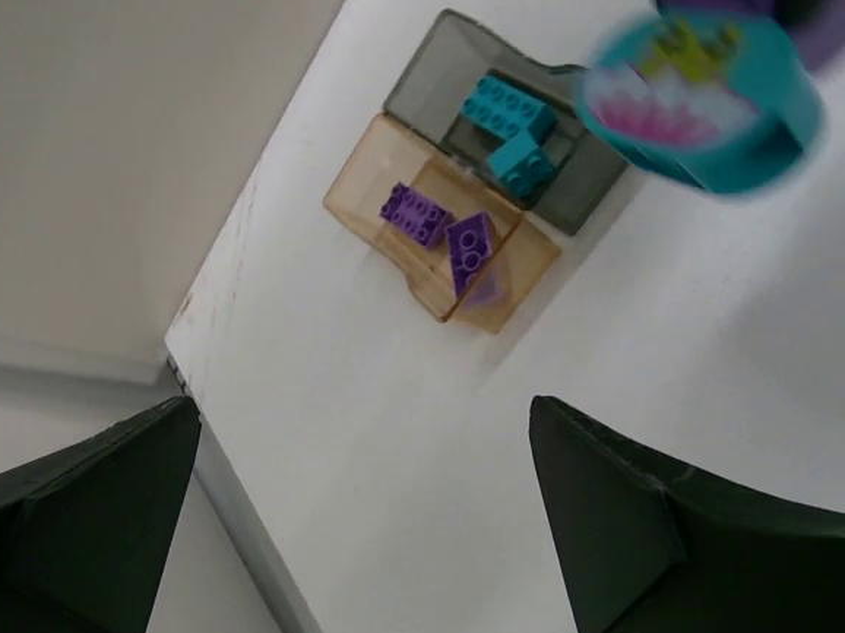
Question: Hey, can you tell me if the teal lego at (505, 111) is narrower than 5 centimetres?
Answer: yep

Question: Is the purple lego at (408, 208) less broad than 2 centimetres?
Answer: nope

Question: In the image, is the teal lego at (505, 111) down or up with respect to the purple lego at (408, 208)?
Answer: up

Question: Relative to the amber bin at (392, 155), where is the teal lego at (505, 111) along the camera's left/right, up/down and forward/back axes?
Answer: 8 centimetres to the right, 1 centimetre up, 5 centimetres back

